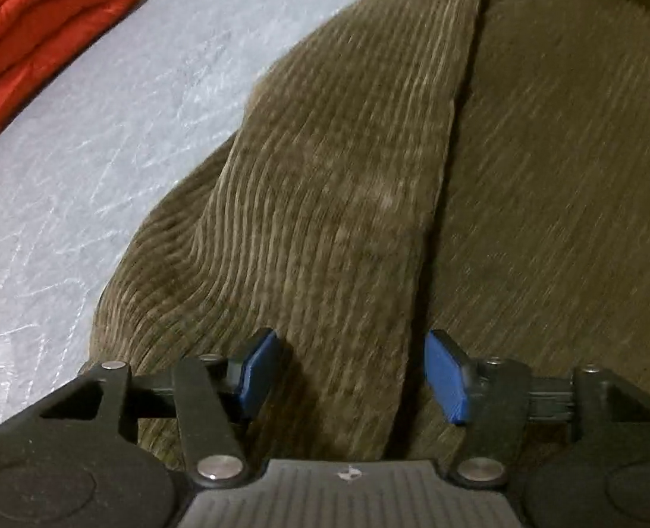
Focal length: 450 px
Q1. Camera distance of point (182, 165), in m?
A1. 0.289 m.

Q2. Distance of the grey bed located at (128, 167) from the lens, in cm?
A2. 31.6 cm.

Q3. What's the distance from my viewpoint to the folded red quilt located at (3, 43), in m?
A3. 0.471 m.

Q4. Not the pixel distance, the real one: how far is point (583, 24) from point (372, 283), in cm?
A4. 21.9 cm.

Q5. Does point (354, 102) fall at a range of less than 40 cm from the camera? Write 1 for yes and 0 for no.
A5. 1

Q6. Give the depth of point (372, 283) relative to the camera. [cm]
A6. 15.1 cm.

